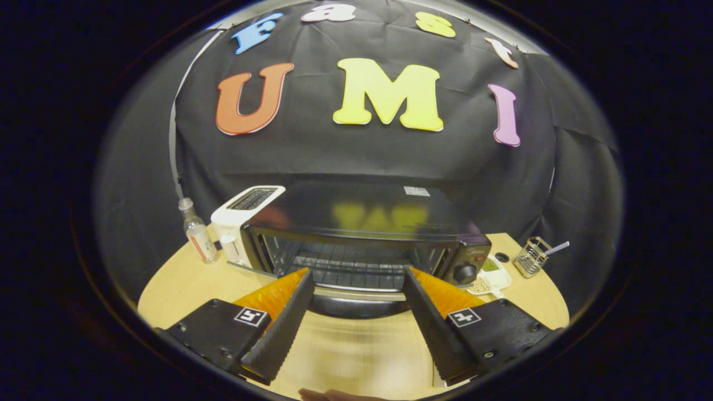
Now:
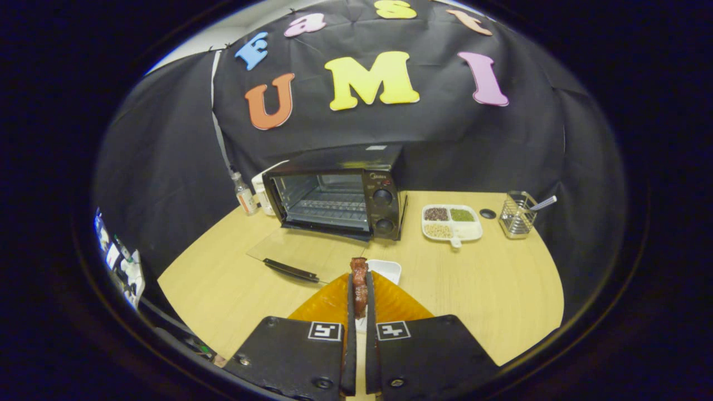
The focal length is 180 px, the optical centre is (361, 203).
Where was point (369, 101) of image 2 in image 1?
[385, 120]
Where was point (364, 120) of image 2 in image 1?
[373, 143]
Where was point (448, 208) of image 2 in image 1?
hidden
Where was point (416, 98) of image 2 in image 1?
[440, 127]
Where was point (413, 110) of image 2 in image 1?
[433, 140]
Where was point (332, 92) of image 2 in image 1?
[339, 99]
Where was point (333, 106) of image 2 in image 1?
[337, 117]
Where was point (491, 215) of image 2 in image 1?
[503, 258]
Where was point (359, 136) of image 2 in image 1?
[363, 163]
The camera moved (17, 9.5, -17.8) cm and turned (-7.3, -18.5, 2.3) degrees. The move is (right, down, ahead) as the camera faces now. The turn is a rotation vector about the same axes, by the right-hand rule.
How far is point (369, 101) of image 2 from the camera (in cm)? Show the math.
In image 1: (385, 120)
Lens distortion: too large to triangulate
Depth by eye ≈ 56.6 cm
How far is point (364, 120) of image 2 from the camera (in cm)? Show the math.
In image 1: (373, 143)
Lens distortion: too large to triangulate
Depth by eye ≈ 60.6 cm
